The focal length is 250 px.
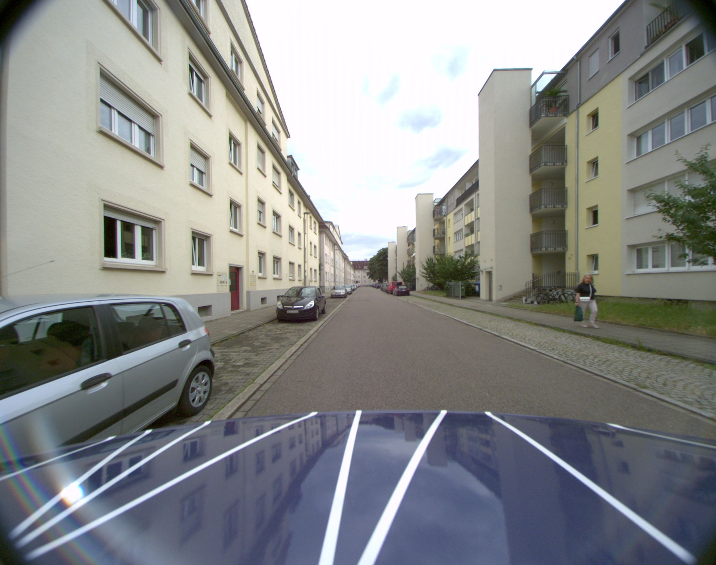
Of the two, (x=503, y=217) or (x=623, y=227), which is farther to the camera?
(x=503, y=217)

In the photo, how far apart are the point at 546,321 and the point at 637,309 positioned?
3.85 meters

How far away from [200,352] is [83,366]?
1.29 m

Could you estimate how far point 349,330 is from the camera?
8993 mm

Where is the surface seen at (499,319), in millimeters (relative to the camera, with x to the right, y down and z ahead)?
(6195, 1502, 11113)

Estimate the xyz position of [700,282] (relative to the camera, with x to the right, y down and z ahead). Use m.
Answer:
(13.35, -0.11, 9.83)

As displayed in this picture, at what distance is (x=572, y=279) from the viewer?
16.0 meters

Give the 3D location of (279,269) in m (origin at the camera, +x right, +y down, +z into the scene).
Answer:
(-5.75, -1.12, 18.10)

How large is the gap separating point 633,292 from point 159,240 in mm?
19966

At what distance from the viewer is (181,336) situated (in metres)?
2.97

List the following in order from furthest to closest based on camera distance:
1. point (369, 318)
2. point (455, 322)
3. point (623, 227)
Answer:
1. point (623, 227)
2. point (369, 318)
3. point (455, 322)

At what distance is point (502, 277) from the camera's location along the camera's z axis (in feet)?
57.4

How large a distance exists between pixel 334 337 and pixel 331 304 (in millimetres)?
12389

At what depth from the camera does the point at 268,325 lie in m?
10.0

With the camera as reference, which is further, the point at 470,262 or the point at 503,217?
the point at 470,262

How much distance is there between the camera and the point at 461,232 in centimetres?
3457

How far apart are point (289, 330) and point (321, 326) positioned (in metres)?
1.30

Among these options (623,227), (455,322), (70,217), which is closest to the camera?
(70,217)

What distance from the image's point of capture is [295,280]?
22.1 m

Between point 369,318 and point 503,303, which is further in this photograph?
point 503,303

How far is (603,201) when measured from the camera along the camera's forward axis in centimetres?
1381

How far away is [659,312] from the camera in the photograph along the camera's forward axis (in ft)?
30.9

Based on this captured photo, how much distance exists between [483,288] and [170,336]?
2026 cm
